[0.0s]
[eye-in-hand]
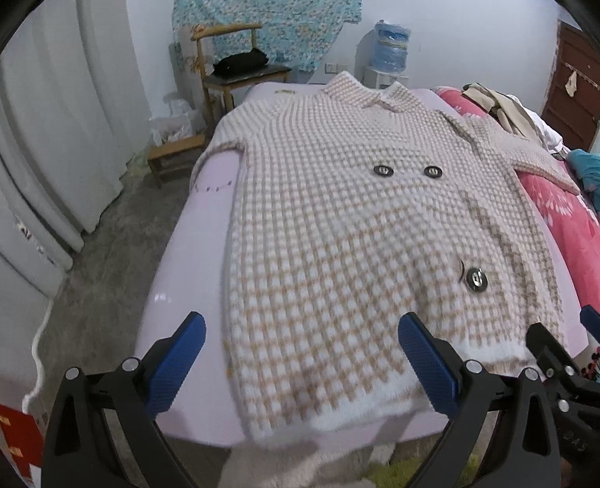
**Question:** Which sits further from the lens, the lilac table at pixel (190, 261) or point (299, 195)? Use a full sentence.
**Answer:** Comparing the lilac table at pixel (190, 261) and point (299, 195), the more distant object is point (299, 195).

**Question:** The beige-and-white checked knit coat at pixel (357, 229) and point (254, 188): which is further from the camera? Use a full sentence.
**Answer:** Of the two, the beige-and-white checked knit coat at pixel (357, 229) and point (254, 188), the farther is point (254, 188).

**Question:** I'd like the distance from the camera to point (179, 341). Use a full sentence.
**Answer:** Looking through the camera, point (179, 341) is about 83 millimeters away.

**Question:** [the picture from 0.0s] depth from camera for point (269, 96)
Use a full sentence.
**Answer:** The distance from the camera to point (269, 96) comes out to 508 millimeters.

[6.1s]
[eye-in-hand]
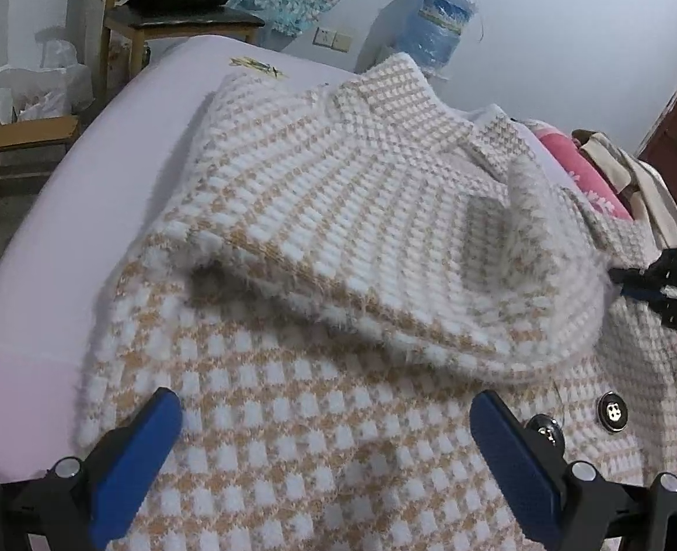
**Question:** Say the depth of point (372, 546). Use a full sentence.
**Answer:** Looking through the camera, point (372, 546) is about 94 millimeters away.

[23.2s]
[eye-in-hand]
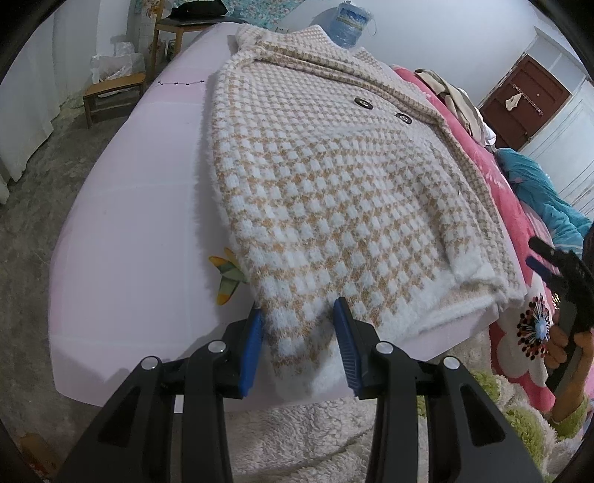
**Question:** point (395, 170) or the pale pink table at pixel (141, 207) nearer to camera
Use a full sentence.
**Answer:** Between point (395, 170) and the pale pink table at pixel (141, 207), the one more in the foreground is the pale pink table at pixel (141, 207).

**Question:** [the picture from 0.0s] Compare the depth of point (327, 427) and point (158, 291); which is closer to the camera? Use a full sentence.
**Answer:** Between point (327, 427) and point (158, 291), the one more in the foreground is point (327, 427).

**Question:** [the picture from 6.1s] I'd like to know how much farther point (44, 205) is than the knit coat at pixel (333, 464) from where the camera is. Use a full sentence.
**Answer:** Point (44, 205) sits deeper in the scene than the knit coat at pixel (333, 464), by 31 millimeters.

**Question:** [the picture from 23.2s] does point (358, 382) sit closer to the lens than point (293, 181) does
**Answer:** Yes

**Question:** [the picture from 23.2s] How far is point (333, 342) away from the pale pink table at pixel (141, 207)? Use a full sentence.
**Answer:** The pale pink table at pixel (141, 207) lies at a distance from point (333, 342) of about 135 millimeters.

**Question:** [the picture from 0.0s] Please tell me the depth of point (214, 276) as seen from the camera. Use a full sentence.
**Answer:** The distance from the camera to point (214, 276) comes out to 222 millimeters.

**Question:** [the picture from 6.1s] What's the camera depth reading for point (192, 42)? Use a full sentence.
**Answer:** Judging by eye, point (192, 42) is 347 millimeters from the camera.

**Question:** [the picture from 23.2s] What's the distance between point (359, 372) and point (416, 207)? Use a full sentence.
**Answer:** From point (359, 372) to point (416, 207) it is 133 millimeters.

